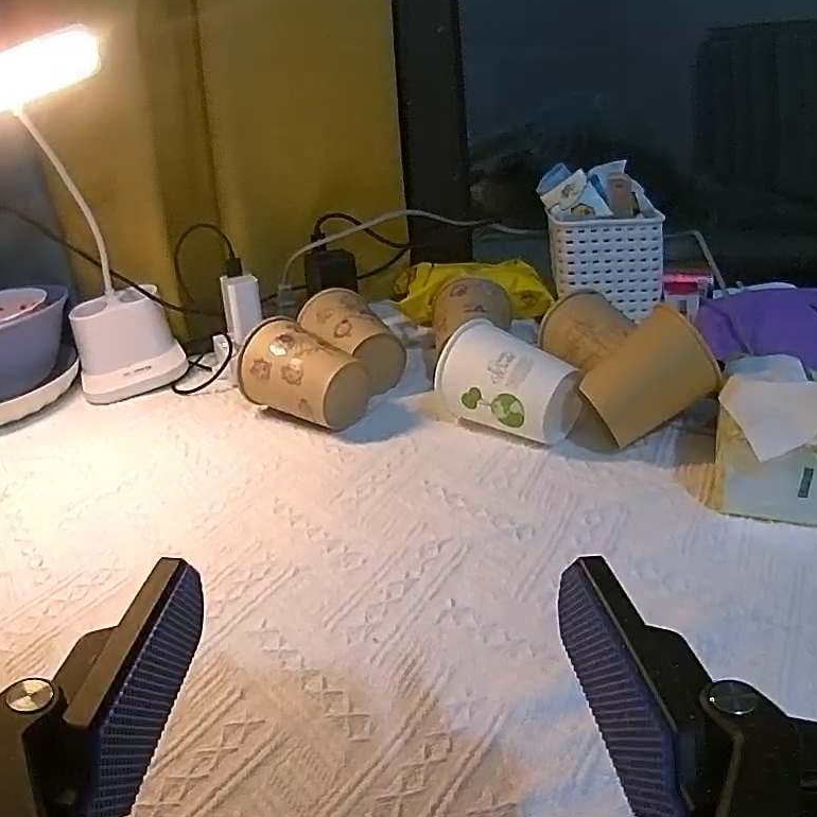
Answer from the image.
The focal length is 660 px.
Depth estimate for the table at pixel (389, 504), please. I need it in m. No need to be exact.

Approximately 0.38 m

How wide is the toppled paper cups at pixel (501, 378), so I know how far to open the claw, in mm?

Approximately 62 mm

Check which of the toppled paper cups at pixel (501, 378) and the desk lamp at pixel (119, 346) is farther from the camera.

The desk lamp

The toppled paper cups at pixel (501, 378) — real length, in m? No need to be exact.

Approximately 0.10 m

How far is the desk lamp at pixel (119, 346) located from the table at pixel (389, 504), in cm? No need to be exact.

Approximately 34 cm

